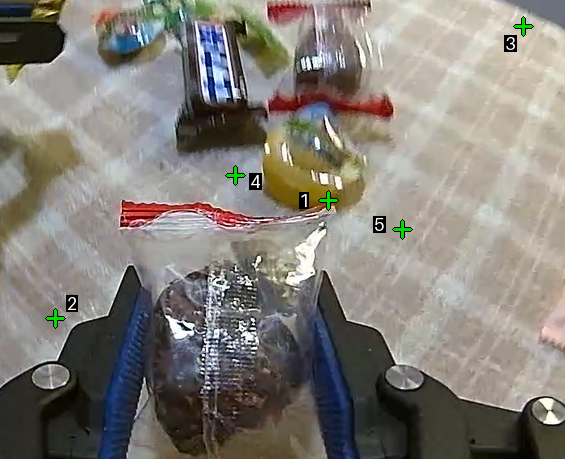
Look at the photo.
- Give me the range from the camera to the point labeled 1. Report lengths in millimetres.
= 202
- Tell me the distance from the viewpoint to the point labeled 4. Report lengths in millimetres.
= 217
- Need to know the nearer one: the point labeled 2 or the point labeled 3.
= point labeled 2
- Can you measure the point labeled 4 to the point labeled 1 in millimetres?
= 44
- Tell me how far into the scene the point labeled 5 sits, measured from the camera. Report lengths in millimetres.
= 203
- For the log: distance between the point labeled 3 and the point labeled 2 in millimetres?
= 306
